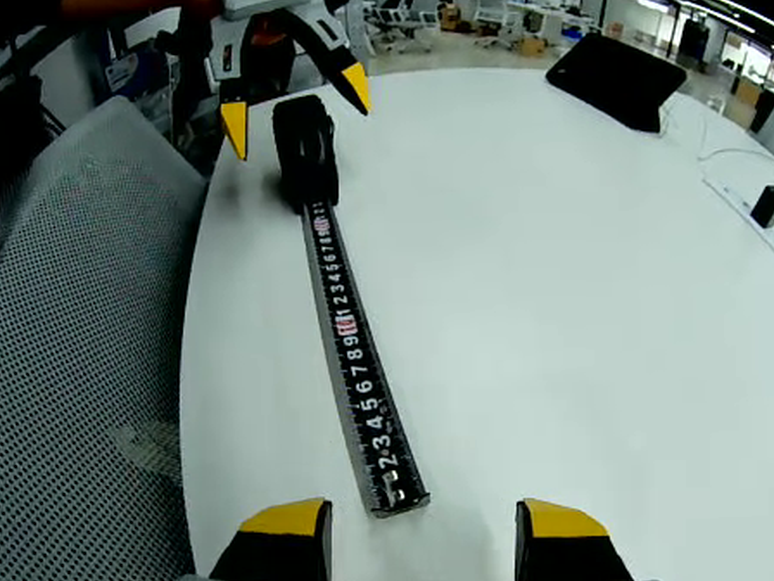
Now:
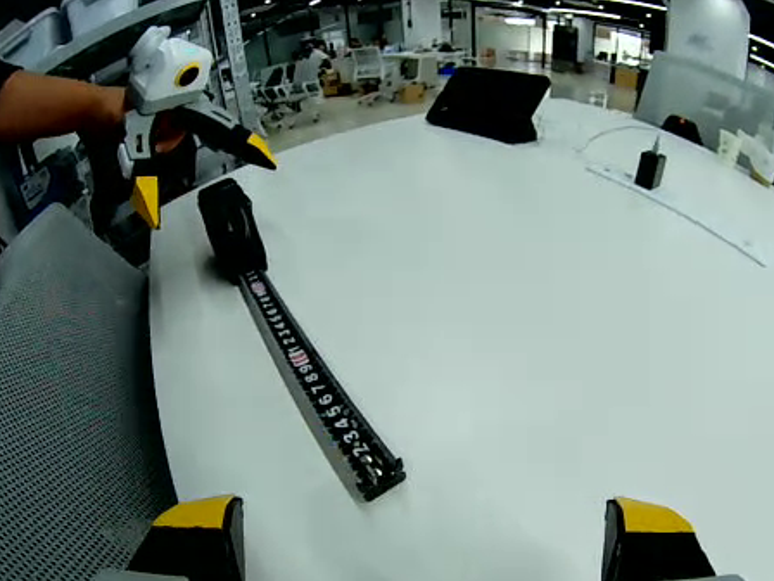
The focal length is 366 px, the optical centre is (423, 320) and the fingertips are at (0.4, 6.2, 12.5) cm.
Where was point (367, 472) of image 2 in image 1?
[387, 492]
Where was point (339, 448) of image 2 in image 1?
[364, 453]
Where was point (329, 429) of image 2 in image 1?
[359, 426]
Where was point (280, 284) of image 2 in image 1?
[345, 227]
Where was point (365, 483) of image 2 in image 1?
[382, 503]
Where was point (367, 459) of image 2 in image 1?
[392, 475]
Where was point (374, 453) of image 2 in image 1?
[402, 472]
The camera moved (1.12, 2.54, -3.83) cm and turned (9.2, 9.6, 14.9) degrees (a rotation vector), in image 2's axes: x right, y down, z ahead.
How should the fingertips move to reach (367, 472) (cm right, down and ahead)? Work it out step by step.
In image 1: (387, 492)
Lens distortion: small
Corrected for the turn = (387, 492) rotated by (-9.2, -9.6, -14.9) degrees = (377, 587)
Disparity in y = 587 − 472 = 115 px
Pixels from centre = 587 − 320 = 267 px
Depth = (focal length × move down − pixels from centre × move ahead) / disparity = (366 × 2.54 − 267 × (-3.83)) / 115 = (929.64 − (-1022.61)) / 115 = 1952.25 / 115 = 17.0 cm
Right of the camera ≈ -2.8 cm
Down from the camera ≈ 7.6 cm
From the fingertips = (right, down, depth) − fingertips = (-2.8, 7.6, 17.0) − (0.4, 6.2, 12.5) = (-3.2, 1.4, 4.5) cm
If I closed now, would that point be between the fingertips? no
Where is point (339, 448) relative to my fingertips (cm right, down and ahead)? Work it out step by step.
In image 1: (364, 453)
Lens distortion: small
Corrected for the turn = (364, 453) rotated by (-9.2, -9.6, -14.9) degrees = (341, 551)
Disparity in y = 551 − 448 = 103 px
Pixels from centre = 551 − 320 = 231 px
Depth = (focal length × move down − pixels from centre × move ahead) / disparity = (366 × 2.54 − 231 × (-3.83)) / 103 = (929.64 − (-884.73)) / 103 = 1814.37 / 103 = 17.6 cm
Right of the camera ≈ -4.3 cm
Down from the camera ≈ 6.6 cm
From the fingertips = (right, down, depth) − fingertips = (-4.3, 6.6, 17.6) − (0.4, 6.2, 12.5) = (-4.7, 0.4, 5.1) cm
If I closed now, would that point be between the fingertips? no
